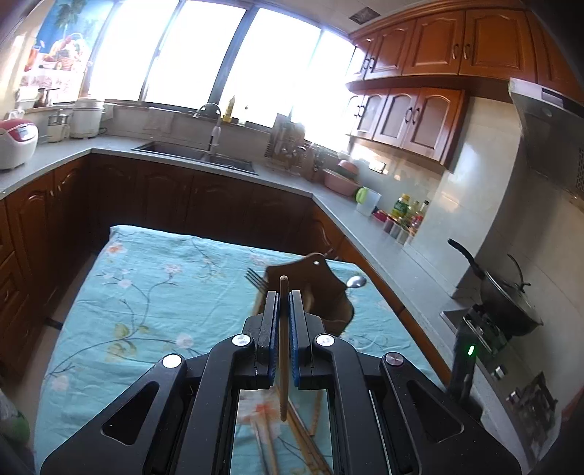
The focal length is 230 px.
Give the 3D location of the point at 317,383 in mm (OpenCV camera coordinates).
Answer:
(12, 49, 65)

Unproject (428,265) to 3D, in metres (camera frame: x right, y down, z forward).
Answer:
(0.653, 0.115, 0.839)

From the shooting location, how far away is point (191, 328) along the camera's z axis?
13.67 inches

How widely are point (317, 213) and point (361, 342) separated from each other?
0.89m

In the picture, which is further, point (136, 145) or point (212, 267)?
point (136, 145)

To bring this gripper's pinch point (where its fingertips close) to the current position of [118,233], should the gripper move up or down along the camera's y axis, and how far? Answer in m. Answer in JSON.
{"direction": "up", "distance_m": 0.051}

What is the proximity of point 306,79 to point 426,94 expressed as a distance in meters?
1.13

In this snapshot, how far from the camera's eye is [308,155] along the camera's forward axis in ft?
5.24

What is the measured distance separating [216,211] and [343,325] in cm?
110.3

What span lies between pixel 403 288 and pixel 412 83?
1107 mm

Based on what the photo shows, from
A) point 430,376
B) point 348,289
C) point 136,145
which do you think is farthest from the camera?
point 136,145

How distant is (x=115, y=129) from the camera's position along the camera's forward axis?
4.118 ft

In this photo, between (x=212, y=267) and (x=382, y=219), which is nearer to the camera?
(x=212, y=267)

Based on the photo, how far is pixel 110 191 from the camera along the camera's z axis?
3.408 feet

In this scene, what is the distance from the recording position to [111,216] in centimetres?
111.4

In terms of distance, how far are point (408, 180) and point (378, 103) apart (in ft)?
1.86

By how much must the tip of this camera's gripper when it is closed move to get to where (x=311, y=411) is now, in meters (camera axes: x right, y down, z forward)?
(0.048, 0.233, 0.144)

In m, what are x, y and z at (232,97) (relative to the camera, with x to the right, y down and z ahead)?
(-0.358, -1.055, 1.405)

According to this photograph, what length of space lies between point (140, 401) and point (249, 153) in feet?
5.75

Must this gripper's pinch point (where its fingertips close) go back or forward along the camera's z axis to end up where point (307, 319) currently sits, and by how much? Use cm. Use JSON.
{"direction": "back", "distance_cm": 3.6}

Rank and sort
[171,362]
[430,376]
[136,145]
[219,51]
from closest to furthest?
1. [171,362]
2. [430,376]
3. [136,145]
4. [219,51]

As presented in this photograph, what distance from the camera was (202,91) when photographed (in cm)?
148.1

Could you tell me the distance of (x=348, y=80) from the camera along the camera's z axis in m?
1.38

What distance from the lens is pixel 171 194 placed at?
1.16 meters

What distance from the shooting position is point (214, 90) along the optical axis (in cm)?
148.3

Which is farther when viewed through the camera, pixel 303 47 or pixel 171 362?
pixel 303 47

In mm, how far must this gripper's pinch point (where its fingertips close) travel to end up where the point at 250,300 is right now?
353
